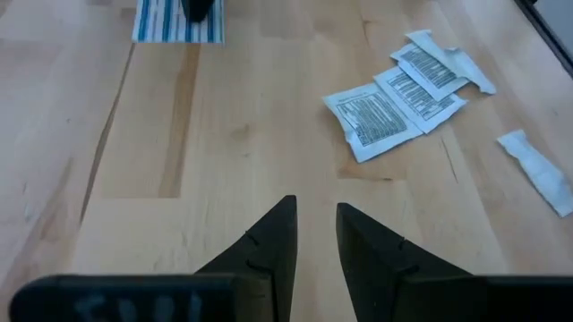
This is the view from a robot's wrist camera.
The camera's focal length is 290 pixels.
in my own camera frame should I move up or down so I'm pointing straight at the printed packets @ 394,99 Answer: Up
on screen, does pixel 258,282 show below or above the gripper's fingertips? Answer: Below
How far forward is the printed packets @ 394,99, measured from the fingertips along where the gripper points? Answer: 11.1 centimeters
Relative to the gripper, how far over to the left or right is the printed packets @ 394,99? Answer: 6.4 centimeters right
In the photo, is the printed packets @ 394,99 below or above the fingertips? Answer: Above
